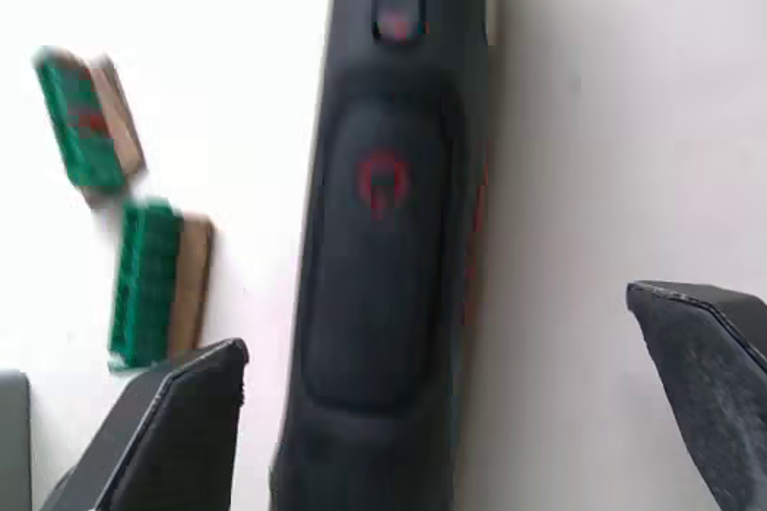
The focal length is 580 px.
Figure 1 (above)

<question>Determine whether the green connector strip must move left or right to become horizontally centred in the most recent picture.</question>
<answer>right</answer>
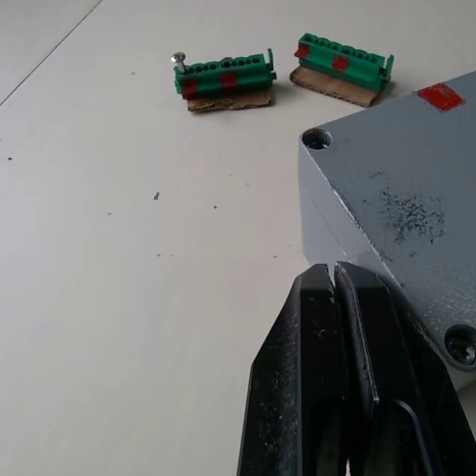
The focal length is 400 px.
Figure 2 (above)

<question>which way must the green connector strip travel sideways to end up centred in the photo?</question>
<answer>left</answer>
